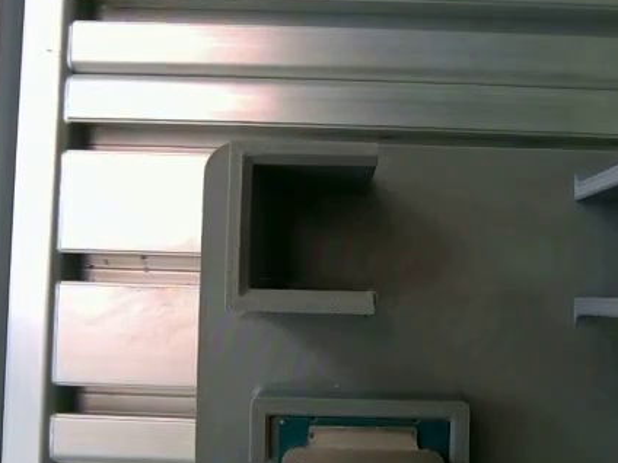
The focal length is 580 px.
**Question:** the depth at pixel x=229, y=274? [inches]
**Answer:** The camera is 5.0 in from pixel x=229, y=274.

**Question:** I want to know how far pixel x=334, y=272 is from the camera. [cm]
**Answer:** About 16.6 cm.

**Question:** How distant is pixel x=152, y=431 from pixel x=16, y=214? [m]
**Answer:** About 0.078 m apart.

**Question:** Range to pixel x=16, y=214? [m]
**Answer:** I'd estimate 0.178 m.

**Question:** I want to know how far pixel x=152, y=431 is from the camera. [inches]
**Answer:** The depth is 6.7 in.

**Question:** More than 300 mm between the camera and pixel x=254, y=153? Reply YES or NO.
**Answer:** NO

